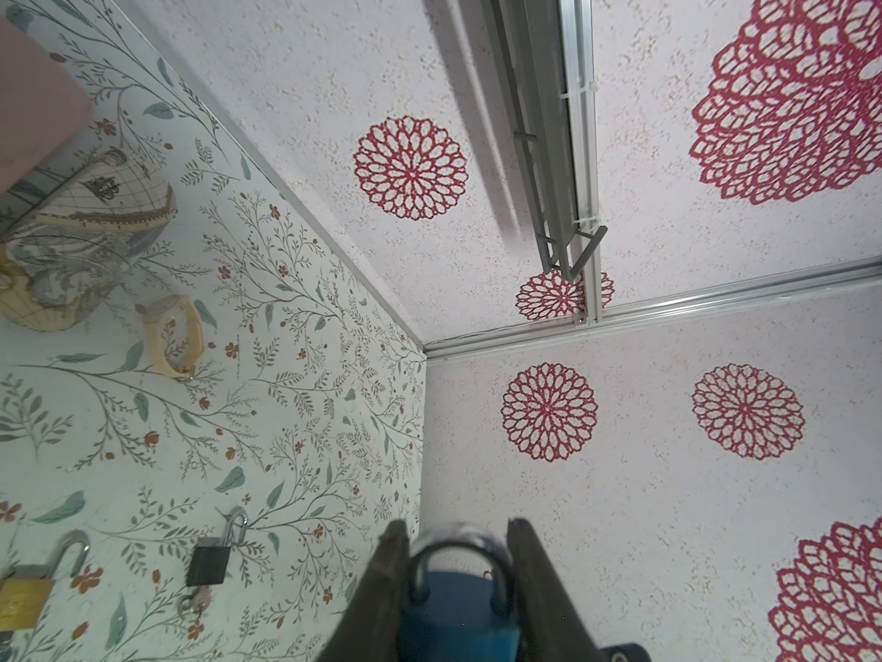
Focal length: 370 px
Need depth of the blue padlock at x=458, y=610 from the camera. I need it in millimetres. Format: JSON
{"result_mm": 63}
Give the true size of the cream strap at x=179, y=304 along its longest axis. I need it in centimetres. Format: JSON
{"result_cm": 7.5}
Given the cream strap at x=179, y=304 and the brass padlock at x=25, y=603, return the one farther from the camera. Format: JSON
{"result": "cream strap"}
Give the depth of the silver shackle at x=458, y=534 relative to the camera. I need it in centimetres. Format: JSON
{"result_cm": 8.4}
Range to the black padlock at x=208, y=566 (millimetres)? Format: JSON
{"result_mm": 334}
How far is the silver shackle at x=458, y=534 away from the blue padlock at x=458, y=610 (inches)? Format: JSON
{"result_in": 0.8}
